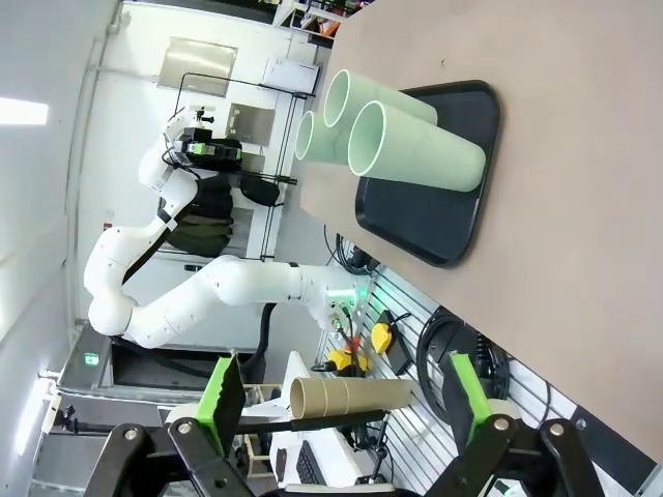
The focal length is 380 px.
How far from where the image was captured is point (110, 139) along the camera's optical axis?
3.587 m

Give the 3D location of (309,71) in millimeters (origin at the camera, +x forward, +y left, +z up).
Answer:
(3812, 265, 2137)

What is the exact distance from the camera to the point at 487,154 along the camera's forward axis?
1.428 ft

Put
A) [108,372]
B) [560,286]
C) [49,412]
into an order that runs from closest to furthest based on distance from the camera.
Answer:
[560,286], [49,412], [108,372]

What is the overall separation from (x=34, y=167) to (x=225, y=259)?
296.7 cm

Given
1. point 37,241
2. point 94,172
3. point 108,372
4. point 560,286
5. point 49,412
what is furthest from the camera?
point 108,372

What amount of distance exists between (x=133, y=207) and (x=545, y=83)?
14.442 ft

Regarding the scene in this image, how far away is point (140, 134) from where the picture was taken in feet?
12.072

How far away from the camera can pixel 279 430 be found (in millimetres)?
627

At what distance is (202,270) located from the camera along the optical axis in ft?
2.960

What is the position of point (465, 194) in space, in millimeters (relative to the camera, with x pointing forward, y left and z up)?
(473, -176, 93)

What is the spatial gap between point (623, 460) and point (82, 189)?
15.785 feet

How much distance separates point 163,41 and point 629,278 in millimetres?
4587

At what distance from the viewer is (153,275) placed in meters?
4.070

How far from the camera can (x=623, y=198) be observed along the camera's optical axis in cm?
26.7

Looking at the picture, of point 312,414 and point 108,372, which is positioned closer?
point 312,414

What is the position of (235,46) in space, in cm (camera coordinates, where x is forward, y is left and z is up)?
(367.5, 110.3, 247.2)

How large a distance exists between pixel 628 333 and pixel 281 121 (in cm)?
432.4

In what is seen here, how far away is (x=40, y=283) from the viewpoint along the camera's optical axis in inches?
115.33

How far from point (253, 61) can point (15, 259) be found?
321.0 cm

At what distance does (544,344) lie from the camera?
1.108 ft

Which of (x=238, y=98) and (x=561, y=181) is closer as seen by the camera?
(x=561, y=181)

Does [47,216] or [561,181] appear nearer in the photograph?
[561,181]
